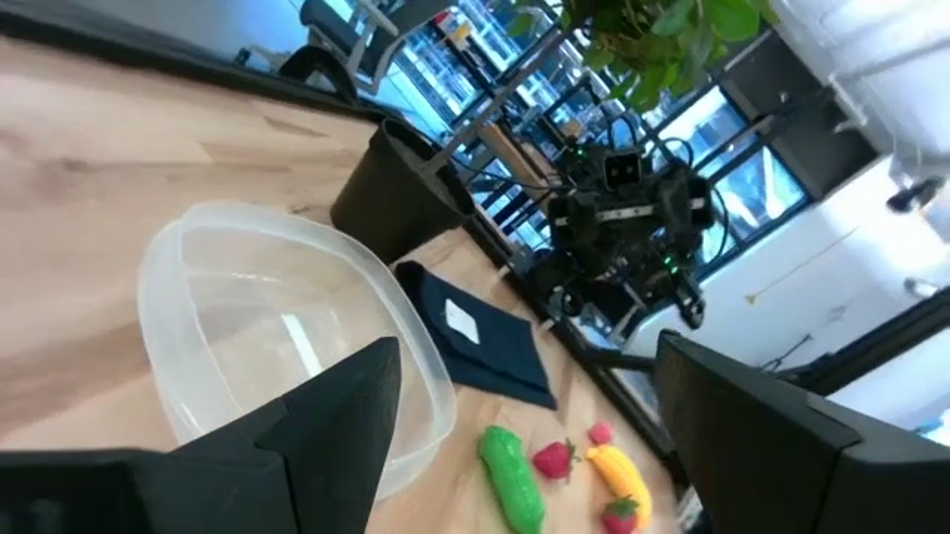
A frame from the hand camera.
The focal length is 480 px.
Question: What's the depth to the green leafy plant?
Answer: 371 millimetres

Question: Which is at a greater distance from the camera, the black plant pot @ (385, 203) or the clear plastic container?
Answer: the black plant pot

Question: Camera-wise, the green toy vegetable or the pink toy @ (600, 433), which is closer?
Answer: the green toy vegetable

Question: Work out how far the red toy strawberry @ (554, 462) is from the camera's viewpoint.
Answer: 444 millimetres

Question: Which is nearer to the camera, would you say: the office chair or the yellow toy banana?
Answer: the yellow toy banana

